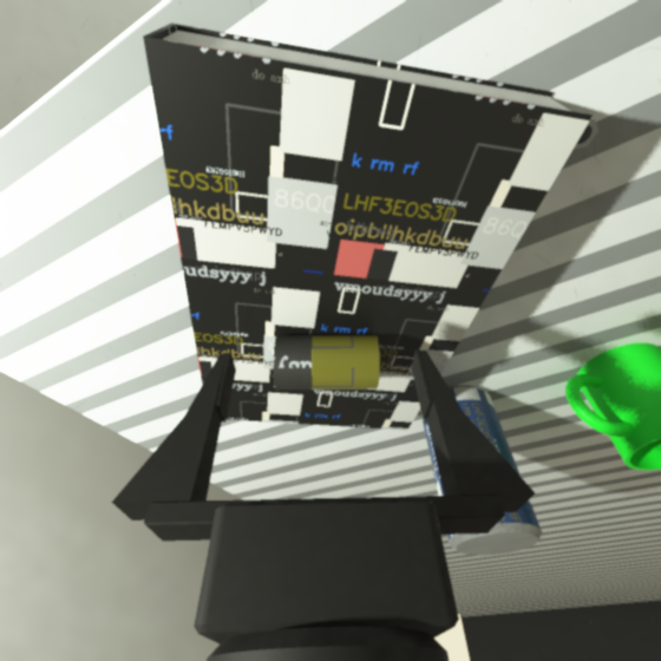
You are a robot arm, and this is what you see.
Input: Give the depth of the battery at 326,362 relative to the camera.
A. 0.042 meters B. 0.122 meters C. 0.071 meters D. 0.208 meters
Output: D
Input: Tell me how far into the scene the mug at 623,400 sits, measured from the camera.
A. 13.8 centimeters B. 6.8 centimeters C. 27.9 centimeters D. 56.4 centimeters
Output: C
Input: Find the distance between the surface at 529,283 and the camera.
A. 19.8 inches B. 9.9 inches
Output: B
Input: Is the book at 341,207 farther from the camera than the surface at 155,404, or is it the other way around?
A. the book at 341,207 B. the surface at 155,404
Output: B
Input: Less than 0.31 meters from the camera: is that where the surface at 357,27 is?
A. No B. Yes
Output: B
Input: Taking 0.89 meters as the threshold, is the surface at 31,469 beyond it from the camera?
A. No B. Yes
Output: A
